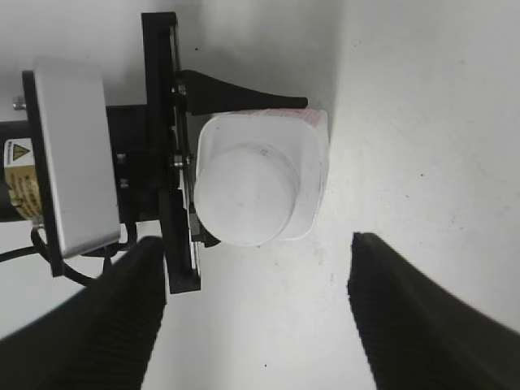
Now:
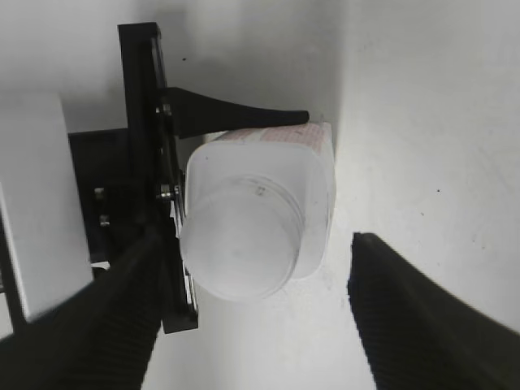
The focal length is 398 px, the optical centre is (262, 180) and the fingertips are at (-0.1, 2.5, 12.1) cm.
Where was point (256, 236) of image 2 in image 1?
[259, 190]
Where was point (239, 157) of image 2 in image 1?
[246, 127]
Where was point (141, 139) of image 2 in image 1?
[158, 114]
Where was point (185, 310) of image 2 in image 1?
[190, 274]
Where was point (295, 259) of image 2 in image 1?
[292, 209]
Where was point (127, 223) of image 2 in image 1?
[144, 188]
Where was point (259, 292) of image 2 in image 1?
[258, 238]
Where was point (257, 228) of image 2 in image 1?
[260, 182]
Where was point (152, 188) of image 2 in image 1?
[166, 158]
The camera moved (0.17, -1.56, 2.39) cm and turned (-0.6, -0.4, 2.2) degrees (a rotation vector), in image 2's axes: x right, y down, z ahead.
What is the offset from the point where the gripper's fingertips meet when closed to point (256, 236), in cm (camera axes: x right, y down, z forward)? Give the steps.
In image 1: (259, 190)
Lens distortion: small
Without the rotation = (259, 190) rotated by (0.6, 0.4, -2.2) degrees = (262, 186)
Disparity in y = 186 - 236 = -50 px
Pixels from centre = 186 - 180 = 6 px
Depth = (focal length × move down - pixels from centre × move ahead) / disparity = (398 × (-1.56) - 6 × 2.39) / (-50) = (-620.88 - 14.34) / (-50) = -635.22 / (-50) = 12.7 cm
Right of the camera = (x - centre x) × depth / focal length = (256 - 262) × 12.7 / 398 = -0.2 cm
Down from the camera = (y - centre y) × depth / focal length = (236 - 180) × 12.7 / 398 = 1.8 cm
Offset = (right, down, depth) - fingertips = (-0.2, 1.8, 12.7) - (-0.1, 2.5, 12.1) = (-0.1, -0.7, 0.6) cm
If I closed now, would that point be between the fingertips? maybe
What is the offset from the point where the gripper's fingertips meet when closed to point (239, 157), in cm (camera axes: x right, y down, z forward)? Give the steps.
In image 1: (246, 127)
Lens distortion: small
Without the rotation = (246, 127) rotated by (0.6, 0.4, -2.2) degrees = (247, 123)
Disparity in y = 123 - 157 = -34 px
Pixels from centre = 123 - 180 = -57 px
Depth = (focal length × move down - pixels from centre × move ahead) / disparity = (398 × (-1.56) - (-57) × 2.39) / (-34) = (-620.88 - (-136.23)) / (-34) = -484.65 / (-34) = 14.3 cm
Right of the camera = (x - centre x) × depth / focal length = (239 - 262) × 14.3 / 398 = -0.8 cm
Down from the camera = (y - centre y) × depth / focal length = (157 - 180) × 14.3 / 398 = -0.8 cm
Offset = (right, down, depth) - fingertips = (-0.8, -0.8, 14.3) - (-0.1, 2.5, 12.1) = (-0.7, -3.3, 2.2) cm
If I closed now, would that point be between the fingertips? no
